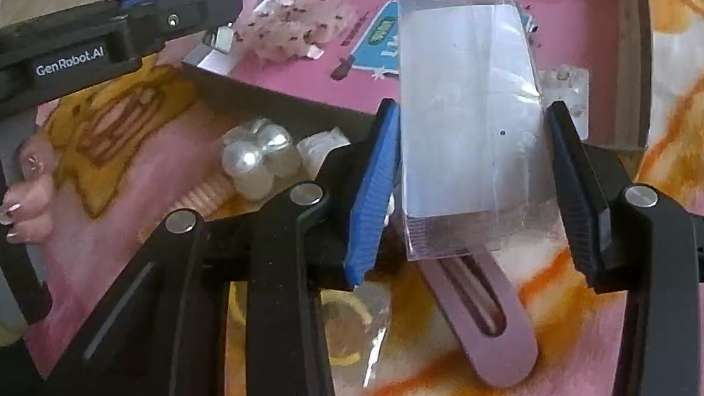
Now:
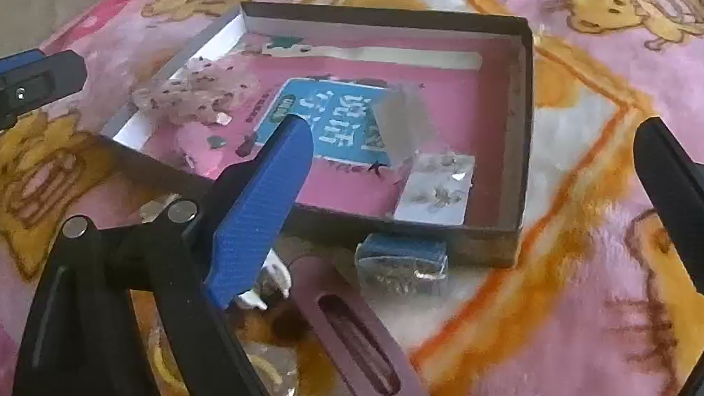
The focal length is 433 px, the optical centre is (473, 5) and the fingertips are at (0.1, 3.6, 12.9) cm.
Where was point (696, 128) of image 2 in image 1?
out of view
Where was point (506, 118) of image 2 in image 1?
[618, 40]
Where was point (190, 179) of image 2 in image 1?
[279, 100]
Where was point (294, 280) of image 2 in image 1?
[398, 207]
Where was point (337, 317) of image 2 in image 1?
[445, 250]
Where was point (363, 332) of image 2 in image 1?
[471, 265]
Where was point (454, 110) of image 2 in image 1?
[564, 30]
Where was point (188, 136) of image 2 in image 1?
[277, 66]
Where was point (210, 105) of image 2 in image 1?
[302, 36]
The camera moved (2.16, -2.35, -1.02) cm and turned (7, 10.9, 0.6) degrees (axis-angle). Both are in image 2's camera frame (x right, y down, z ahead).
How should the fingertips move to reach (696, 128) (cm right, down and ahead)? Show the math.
In image 1: out of view, so can't triangulate
Depth by eye ≈ 28.7 cm
Right of the camera ≈ 16.9 cm
Down from the camera ≈ 9.3 cm
Offset = (right, down, depth) - fingertips = (16.9, 9.3, 28.7) - (0.1, 3.6, 12.9) = (16.8, 5.7, 15.8) cm
Between the fingers? no
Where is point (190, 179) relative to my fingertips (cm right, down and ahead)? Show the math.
In image 1: (279, 100)
Lens distortion: too large to triangulate
Depth by eye ≈ 20.3 cm
Right of the camera ≈ -17.0 cm
Down from the camera ≈ 10.5 cm
Offset = (right, down, depth) - fingertips = (-17.0, 10.5, 20.3) - (0.1, 3.6, 12.9) = (-17.1, 6.9, 7.4) cm
Between the fingers? no
